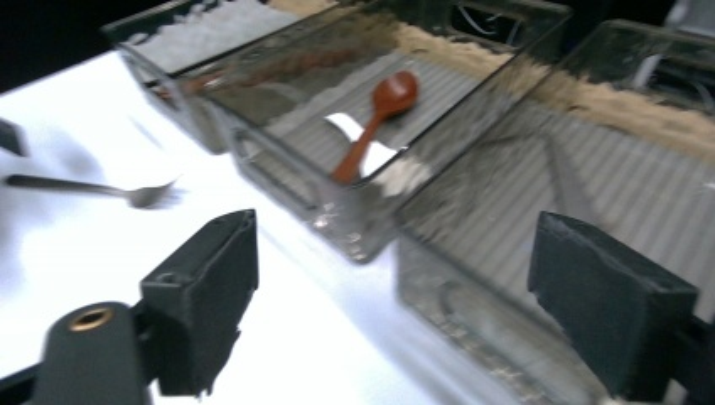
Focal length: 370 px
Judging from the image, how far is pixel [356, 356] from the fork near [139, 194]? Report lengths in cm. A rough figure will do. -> Estimated: 22 cm.
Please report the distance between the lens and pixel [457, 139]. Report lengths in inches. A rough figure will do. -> Around 10 in.
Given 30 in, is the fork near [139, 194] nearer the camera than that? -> Yes.
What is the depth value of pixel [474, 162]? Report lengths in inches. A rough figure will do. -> 8 in, roughly.
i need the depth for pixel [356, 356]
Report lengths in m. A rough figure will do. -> Around 0.20 m.
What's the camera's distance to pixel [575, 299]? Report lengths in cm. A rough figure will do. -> The depth is 8 cm.
